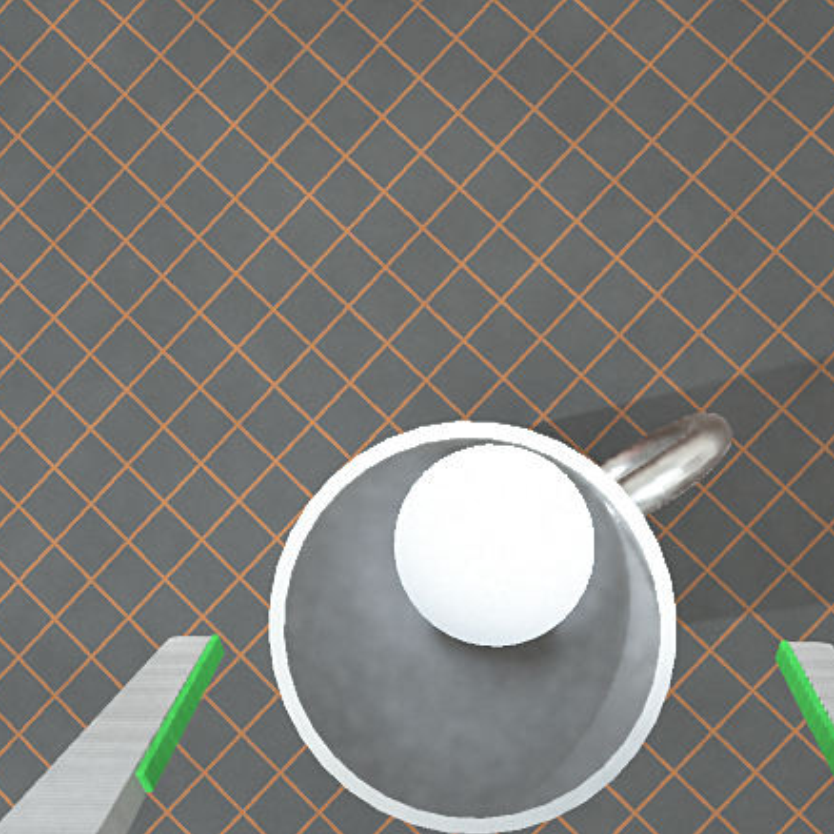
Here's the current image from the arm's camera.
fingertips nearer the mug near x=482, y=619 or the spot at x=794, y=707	The mug near x=482, y=619.
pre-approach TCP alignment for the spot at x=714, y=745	0.08 m right, 0.12 m down.
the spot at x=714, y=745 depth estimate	0.21 m.
